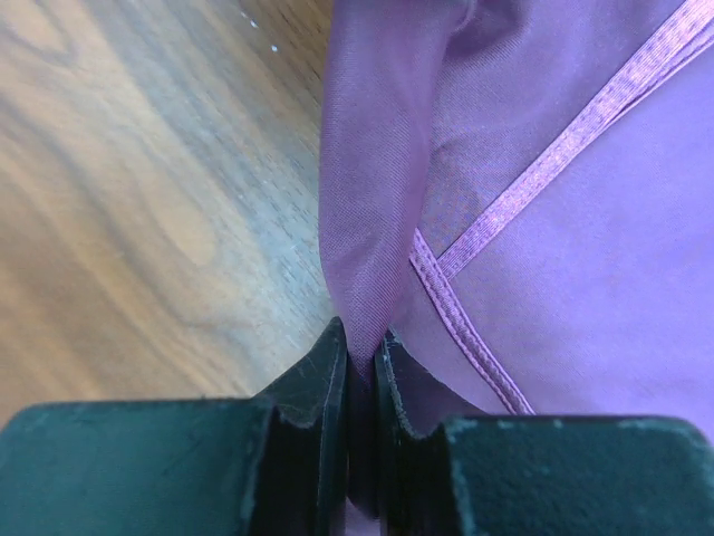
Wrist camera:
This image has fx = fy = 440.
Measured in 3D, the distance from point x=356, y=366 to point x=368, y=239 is 4 centimeters.
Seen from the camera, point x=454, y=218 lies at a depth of 14 centimeters.
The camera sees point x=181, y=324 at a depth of 16 centimeters.
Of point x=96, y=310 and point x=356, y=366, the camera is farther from point x=96, y=310.
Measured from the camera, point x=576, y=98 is 13 centimeters away.
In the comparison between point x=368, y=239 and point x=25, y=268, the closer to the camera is point x=368, y=239.
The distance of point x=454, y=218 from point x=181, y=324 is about 11 centimeters.
